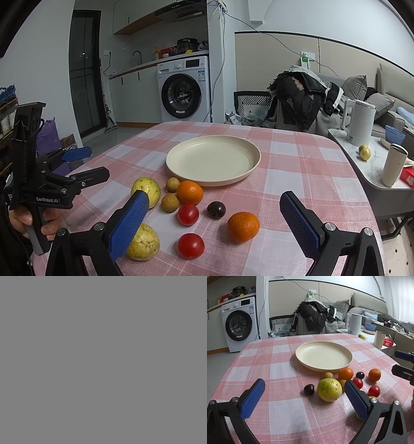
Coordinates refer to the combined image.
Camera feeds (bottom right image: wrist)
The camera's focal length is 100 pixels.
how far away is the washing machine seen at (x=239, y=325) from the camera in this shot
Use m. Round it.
The washing machine seen at (x=239, y=325) sits about 1.08 m away.
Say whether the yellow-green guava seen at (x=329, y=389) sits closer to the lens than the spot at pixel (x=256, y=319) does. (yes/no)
Yes
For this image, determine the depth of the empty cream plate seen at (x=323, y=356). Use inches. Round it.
Its depth is about 13 in.
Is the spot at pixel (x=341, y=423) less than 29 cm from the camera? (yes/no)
Yes
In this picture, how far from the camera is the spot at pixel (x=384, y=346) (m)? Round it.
Estimated at 0.67 m.
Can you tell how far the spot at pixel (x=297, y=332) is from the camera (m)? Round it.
Close to 1.65 m.
